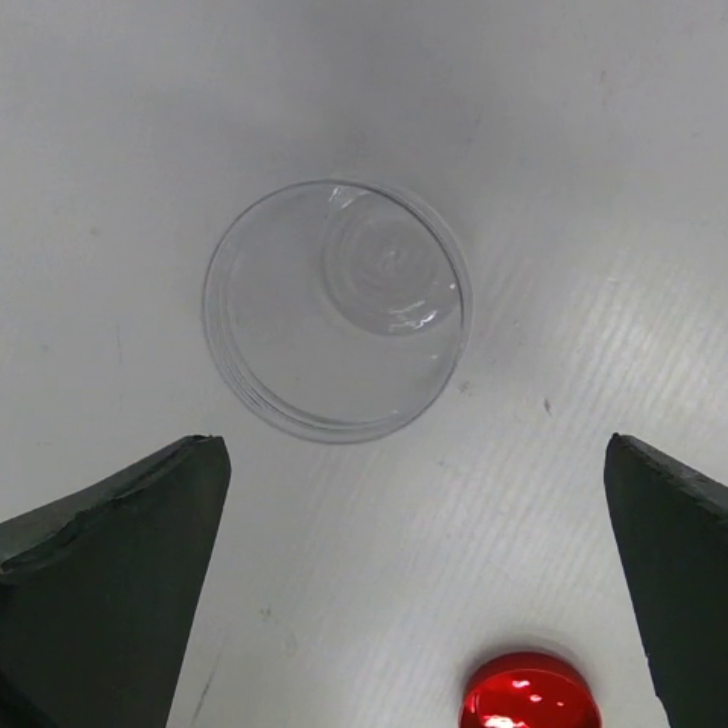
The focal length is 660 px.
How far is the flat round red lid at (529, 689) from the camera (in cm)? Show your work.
Actual span ~ 5.5 cm
Endpoints: (466, 689), (589, 689)
Span in pixels = 589 - 466 = 123 px
Depth = focal length * actual span / span in pixels = 660 * 5.5 / 123 = 29.5 cm
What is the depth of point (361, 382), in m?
0.277
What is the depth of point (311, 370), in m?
0.278
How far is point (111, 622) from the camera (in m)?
0.096
